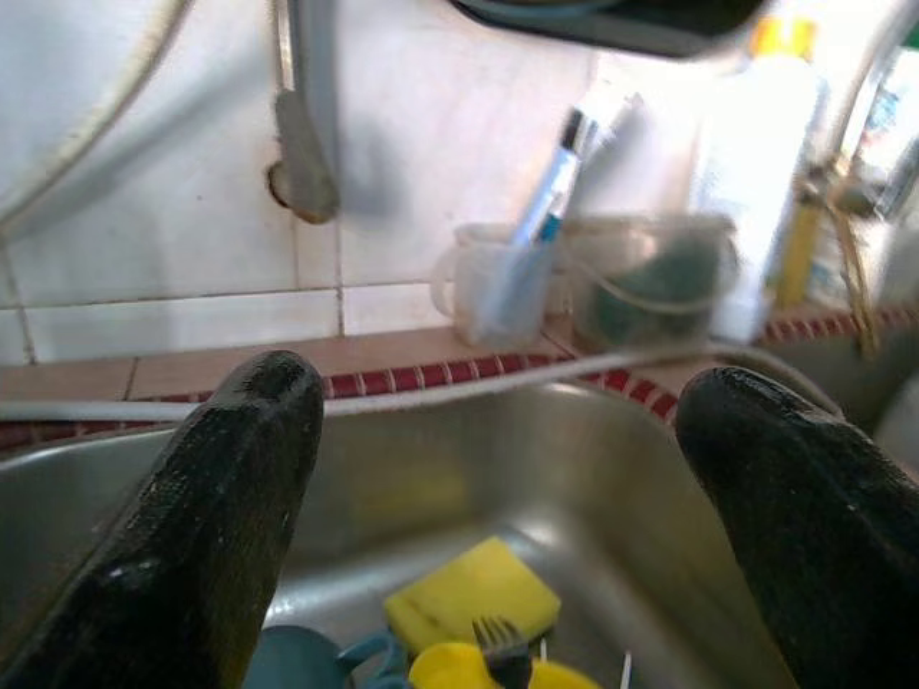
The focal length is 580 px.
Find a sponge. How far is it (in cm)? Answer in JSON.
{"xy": [486, 582], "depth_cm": 38.2}
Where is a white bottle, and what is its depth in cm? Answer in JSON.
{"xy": [757, 121], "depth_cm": 40.3}
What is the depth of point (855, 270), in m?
0.54
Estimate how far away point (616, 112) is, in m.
0.35
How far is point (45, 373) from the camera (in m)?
0.34
